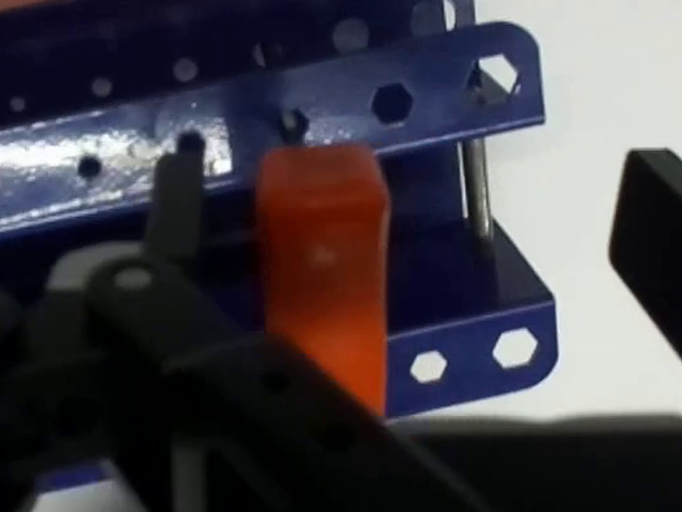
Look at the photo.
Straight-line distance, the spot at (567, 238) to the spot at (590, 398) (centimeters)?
5.0 centimeters or so.

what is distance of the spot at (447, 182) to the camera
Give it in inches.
I'd estimate 9.0 inches.

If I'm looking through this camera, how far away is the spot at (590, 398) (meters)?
Close to 0.278 meters.

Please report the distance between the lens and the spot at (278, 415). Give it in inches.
It's 3.5 inches away.

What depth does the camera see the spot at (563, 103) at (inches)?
Close to 9.5 inches.

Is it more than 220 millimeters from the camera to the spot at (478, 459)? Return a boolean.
False

